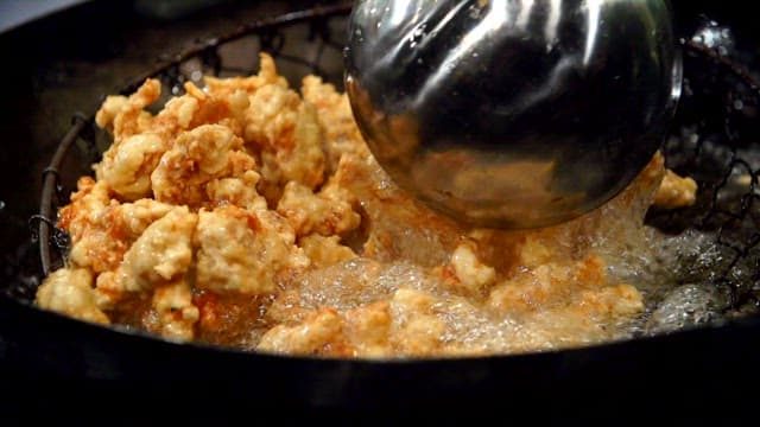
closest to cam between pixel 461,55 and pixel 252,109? Going with pixel 461,55.
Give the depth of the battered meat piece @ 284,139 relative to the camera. About 70.4 cm.
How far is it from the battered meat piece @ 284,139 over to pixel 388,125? Estimated: 8.9 cm.
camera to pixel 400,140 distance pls Roughly 63.1 cm from the viewpoint.
